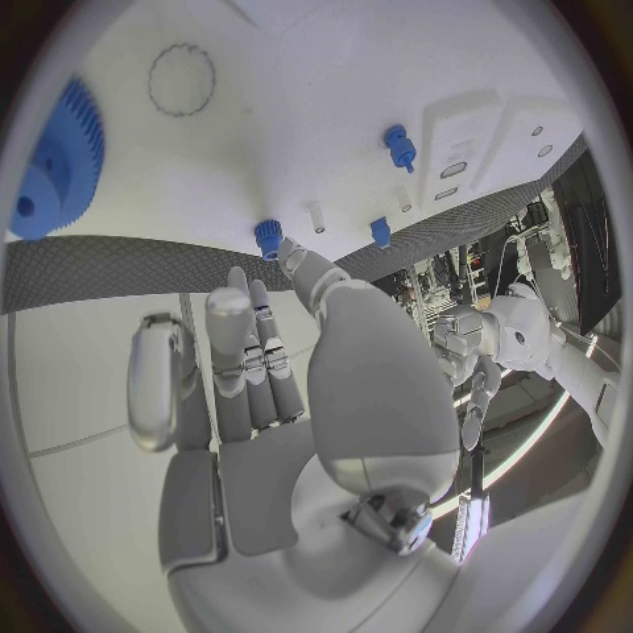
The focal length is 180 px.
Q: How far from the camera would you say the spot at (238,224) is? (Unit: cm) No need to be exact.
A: 12 centimeters.
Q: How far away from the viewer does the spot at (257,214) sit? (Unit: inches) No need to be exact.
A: 5 inches.
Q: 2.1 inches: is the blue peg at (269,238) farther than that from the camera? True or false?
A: True.
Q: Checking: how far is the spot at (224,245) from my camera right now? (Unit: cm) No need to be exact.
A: 14 centimeters.
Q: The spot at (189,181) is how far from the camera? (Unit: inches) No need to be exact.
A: 3 inches.
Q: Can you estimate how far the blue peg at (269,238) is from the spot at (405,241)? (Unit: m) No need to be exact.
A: 0.27 meters.
